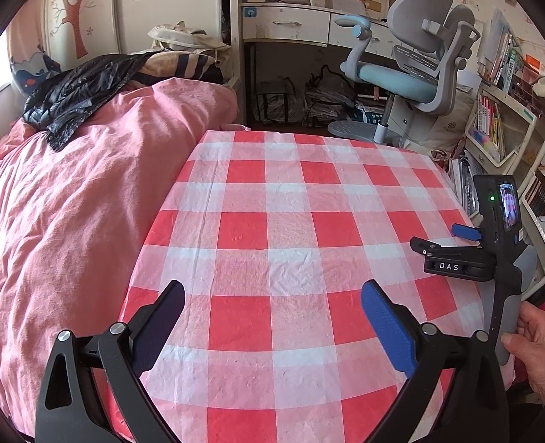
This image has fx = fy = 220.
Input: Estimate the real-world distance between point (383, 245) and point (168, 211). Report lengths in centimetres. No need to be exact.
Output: 29 cm.
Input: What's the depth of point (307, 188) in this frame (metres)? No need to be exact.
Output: 0.31 m.
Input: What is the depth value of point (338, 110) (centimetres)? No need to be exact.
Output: 115 cm.
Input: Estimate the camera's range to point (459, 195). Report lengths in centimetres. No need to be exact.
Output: 69 cm.
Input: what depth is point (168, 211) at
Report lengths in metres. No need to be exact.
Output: 0.27 m.
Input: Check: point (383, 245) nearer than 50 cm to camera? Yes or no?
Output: Yes.
